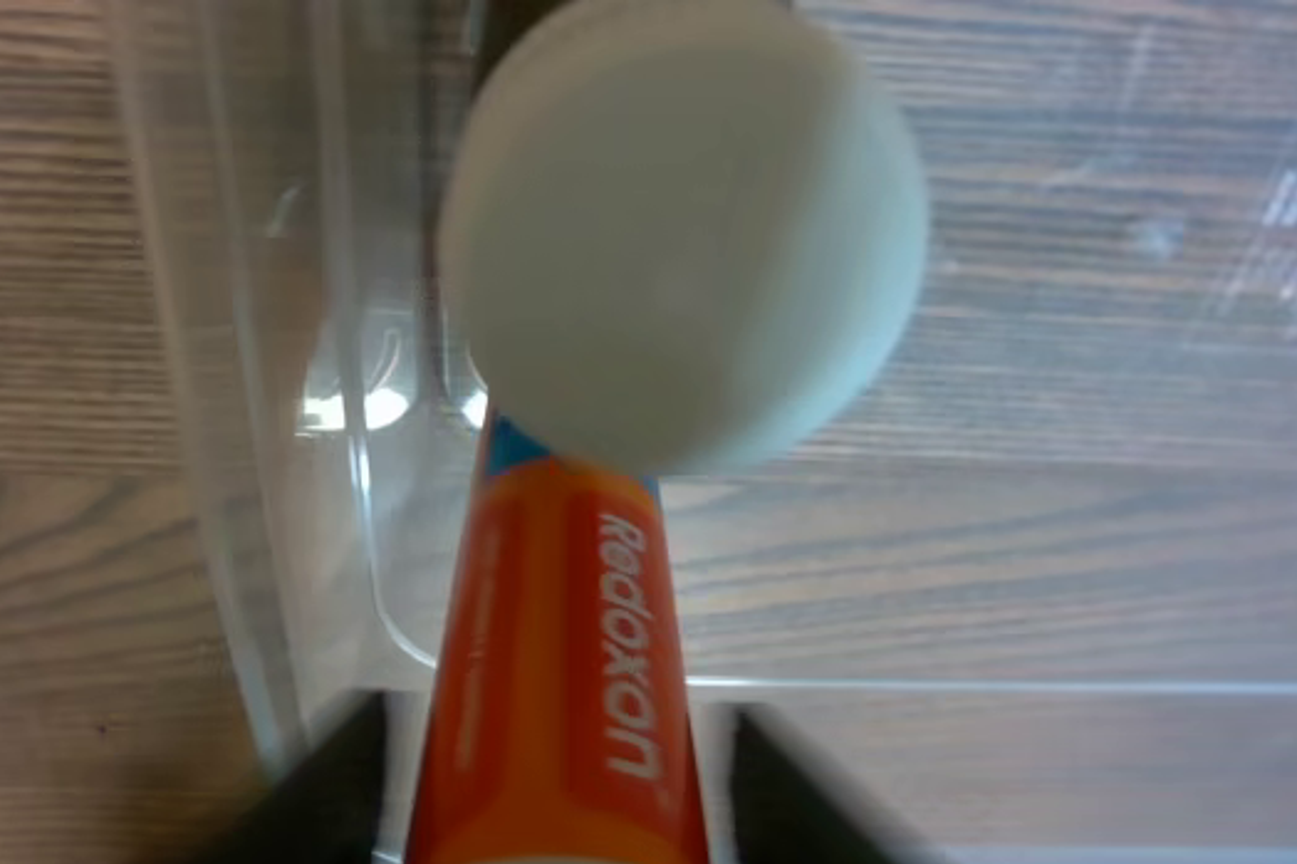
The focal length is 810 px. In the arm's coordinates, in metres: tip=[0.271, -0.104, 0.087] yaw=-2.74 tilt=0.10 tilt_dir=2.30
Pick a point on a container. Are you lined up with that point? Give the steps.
Container: at (1013, 585)
Going straight down, the gripper lands at: (537, 371)
Gap right in the image ≈ 0.130 m
Gap up in the image ≈ -0.065 m
Image right, in the arm's axes = (cos(yaw), sin(yaw)) = (cos(-2.74), sin(-2.74)) = (-0.920, -0.391)
Image up, in the arm's axes = (-sin(yaw), cos(yaw)) = (0.391, -0.920)
Move = gap right * image right + gap up * image up = 0.130 * (-0.920, -0.391) + (-0.065) * (0.391, -0.920) = (-0.145, 0.009) m
New position = tip + move = (0.271, -0.104) + (-0.145, 0.009) = (0.126, -0.095) m
Length of the move = sqrt((-0.145)^2 + 0.009^2) = 0.145 m
Lined up (within 0.02 m)? 0.145 >= 0.02, so no
